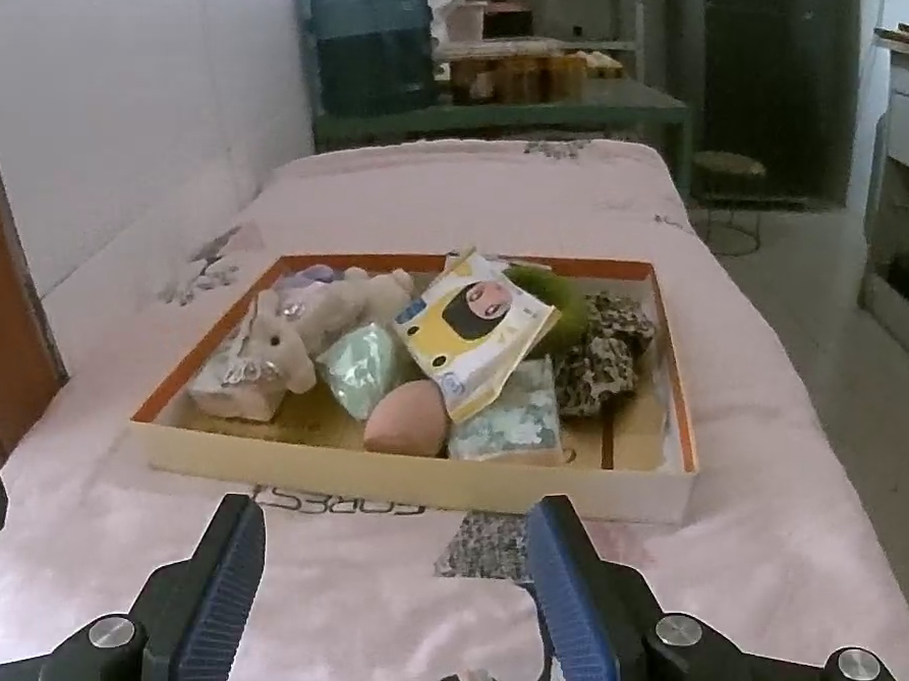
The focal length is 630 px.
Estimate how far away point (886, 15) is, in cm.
152.7
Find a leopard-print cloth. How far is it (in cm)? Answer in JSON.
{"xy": [595, 372], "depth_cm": 32.3}
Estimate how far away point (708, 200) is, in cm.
203.9
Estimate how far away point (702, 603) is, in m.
0.230
